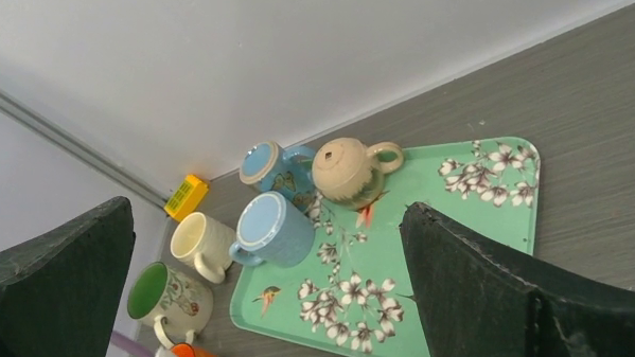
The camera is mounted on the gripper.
Would the blue-grey mug located at [276, 231] go between two walls 30cm apart?
Answer:
Yep.
More than 5cm wide: is that true of the cream mug located at [204, 236]?
Answer:
Yep.
How far apart, point to point, are the cream mug located at [204, 236] and the blue-grey mug located at [276, 231]? Give it in cm.
Answer:
17.7
Hey, which is nearer the camera, the green flowered tray located at [332, 304] or the cream mug located at [204, 236]?
Answer:
green flowered tray
Checking: how far is the blue-grey mug located at [276, 231] from my camera right now? Give it in cm.
Answer:
67.2
